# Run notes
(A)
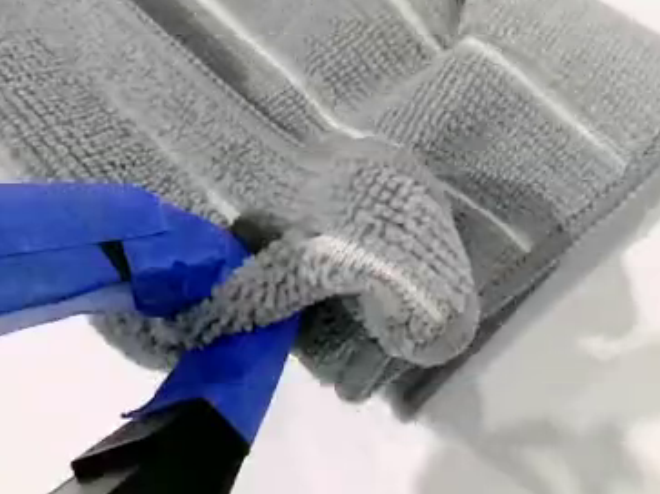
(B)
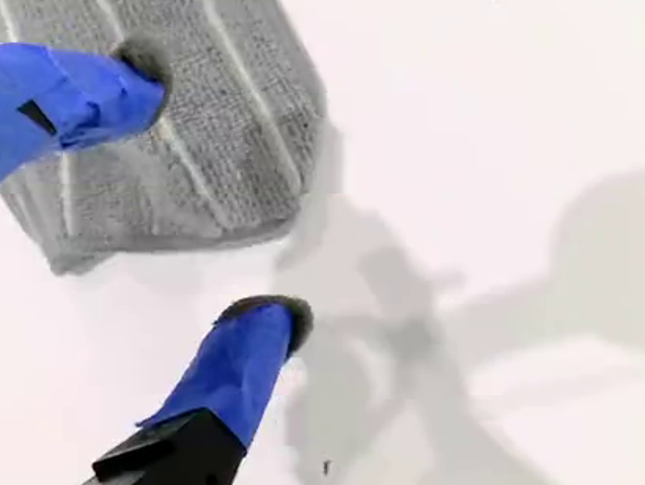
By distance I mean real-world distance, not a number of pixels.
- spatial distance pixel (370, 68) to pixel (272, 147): 0.033 m
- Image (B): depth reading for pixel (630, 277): 0.165 m
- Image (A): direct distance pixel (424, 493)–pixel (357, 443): 0.023 m
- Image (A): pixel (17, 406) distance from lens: 0.276 m
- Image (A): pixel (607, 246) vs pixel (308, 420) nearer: Pixel (607, 246)
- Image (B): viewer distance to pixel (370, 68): 0.179 m
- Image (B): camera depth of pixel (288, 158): 0.189 m
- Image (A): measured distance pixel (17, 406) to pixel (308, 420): 0.102 m
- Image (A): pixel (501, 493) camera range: 0.215 m
